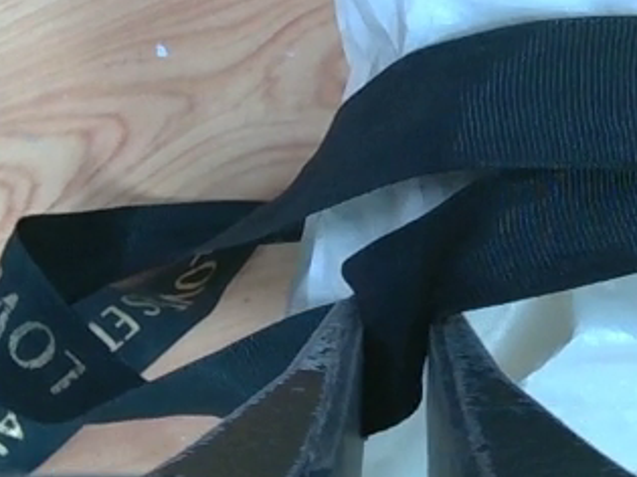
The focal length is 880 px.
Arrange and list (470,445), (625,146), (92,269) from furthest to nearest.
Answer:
(92,269), (625,146), (470,445)

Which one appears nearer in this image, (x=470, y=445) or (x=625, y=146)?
(x=470, y=445)

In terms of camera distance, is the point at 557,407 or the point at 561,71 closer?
the point at 561,71

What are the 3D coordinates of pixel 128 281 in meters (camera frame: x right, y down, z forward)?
(-0.042, 0.010, 0.202)

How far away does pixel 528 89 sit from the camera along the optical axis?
0.14m

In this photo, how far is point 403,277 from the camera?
148mm

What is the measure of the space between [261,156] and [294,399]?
0.12 meters

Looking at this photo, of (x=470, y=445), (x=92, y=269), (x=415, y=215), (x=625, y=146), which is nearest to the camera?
(x=470, y=445)

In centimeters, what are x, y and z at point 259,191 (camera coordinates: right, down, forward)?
(-1.3, -1.2, 21.3)

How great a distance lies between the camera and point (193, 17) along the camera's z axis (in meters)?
0.21

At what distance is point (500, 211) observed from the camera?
0.474 ft

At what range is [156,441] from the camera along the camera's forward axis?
0.768 feet

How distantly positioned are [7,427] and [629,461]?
0.508ft

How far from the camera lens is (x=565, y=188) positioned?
0.465 ft

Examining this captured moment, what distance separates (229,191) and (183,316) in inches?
1.26

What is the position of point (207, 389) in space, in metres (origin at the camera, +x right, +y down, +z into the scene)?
(-0.025, 0.035, 0.206)

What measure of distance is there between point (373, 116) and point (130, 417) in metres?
0.10

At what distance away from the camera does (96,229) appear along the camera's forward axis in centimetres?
20.1

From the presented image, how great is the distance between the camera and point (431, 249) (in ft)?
0.49

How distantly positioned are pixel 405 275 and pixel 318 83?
0.237 ft

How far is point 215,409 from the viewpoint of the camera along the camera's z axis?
213mm

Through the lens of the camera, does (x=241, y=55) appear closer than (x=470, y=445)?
No

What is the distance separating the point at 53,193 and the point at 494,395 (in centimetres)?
15.6
